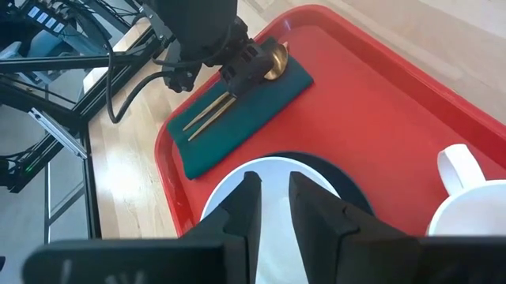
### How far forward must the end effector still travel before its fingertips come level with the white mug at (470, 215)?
Looking down the gripper's axis, the fingertips are behind the white mug at (470, 215) by 4.3 cm.

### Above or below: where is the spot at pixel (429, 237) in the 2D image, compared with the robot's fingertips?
In the 2D image, the spot at pixel (429, 237) is below the robot's fingertips.

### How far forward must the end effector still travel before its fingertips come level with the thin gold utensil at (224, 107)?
Looking down the gripper's axis, the fingertips are behind the thin gold utensil at (224, 107) by 30.6 cm.

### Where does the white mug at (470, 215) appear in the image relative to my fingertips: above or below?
The white mug at (470, 215) appears below the fingertips in the image.

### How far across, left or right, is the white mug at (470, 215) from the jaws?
For the fingers to line up with the white mug at (470, 215), the hand should shift 13.3 cm right.

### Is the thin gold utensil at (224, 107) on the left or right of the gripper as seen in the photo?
The thin gold utensil at (224, 107) is positioned to the gripper's left.

